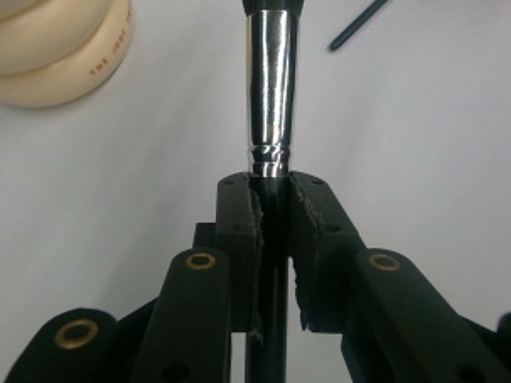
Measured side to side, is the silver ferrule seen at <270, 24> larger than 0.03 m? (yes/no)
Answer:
no
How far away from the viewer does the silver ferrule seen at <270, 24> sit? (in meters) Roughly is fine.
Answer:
0.09 m
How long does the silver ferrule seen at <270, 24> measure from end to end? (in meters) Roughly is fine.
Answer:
0.04 m
